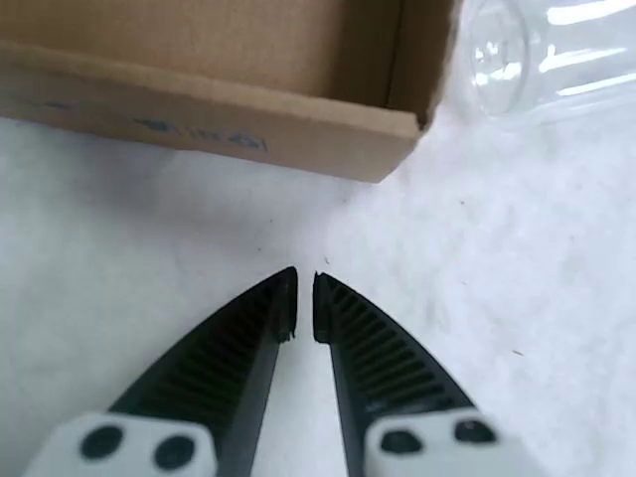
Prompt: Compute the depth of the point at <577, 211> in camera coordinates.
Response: Around 168 millimetres.

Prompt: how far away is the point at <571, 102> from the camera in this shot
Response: Around 165 millimetres.

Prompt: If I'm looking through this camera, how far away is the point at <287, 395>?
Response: Around 162 millimetres.

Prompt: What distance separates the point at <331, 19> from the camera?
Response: Around 161 millimetres.

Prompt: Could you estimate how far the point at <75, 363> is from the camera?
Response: Around 157 millimetres.

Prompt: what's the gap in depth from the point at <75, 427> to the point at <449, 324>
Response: Around 90 millimetres.

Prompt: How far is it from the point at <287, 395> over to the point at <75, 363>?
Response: Around 75 millimetres.

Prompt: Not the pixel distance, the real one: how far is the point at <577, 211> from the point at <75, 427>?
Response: Around 170 millimetres.

